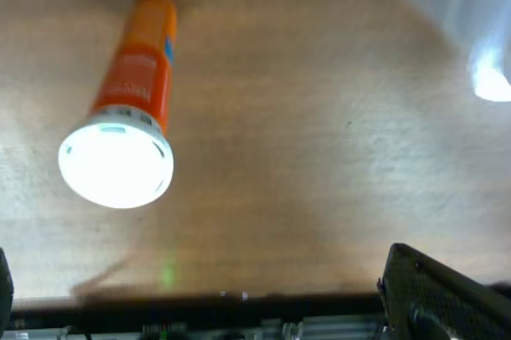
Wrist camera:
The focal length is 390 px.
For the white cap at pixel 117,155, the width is 3.6 centimeters.
